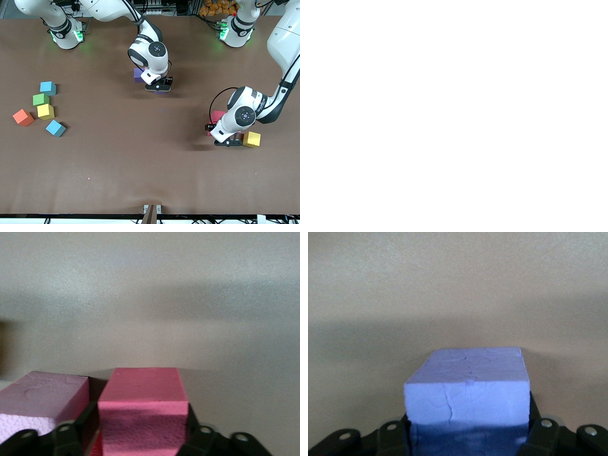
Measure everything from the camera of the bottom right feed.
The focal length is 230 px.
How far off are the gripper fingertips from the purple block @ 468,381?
5.8 centimetres away.
